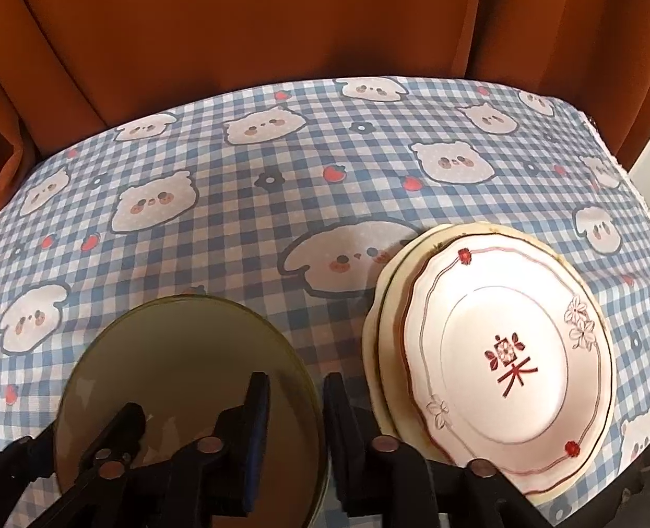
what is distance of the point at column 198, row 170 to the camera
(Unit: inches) That's 12.8 in.
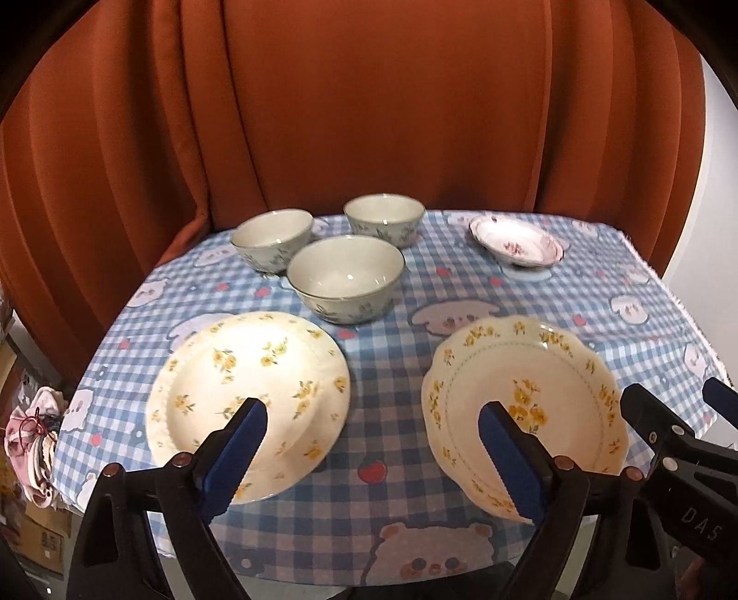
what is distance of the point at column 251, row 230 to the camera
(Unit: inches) That's 15.9 in.
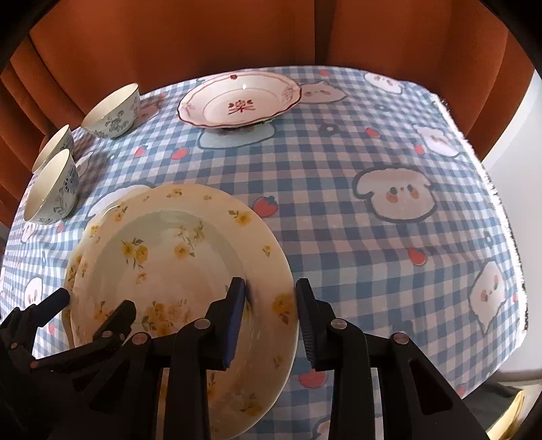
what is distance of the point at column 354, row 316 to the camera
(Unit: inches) That's 6.0 in.
